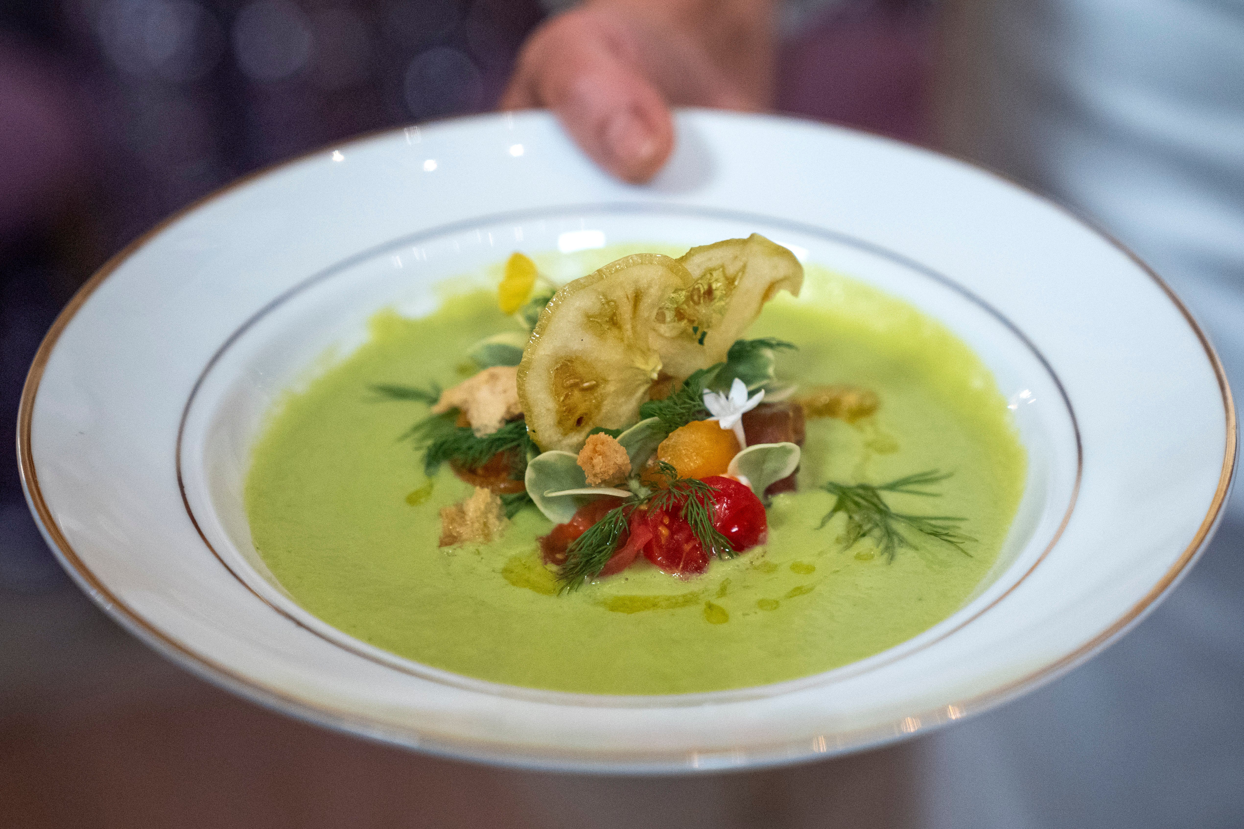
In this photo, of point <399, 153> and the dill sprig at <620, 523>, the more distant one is point <399, 153>.
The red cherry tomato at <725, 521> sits 10.8 in from the camera.
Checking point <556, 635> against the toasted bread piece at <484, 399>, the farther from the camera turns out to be the toasted bread piece at <484, 399>.
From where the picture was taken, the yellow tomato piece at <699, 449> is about 11.1 in away.
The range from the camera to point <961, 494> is 11.7 in.
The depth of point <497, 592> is 10.6 in.
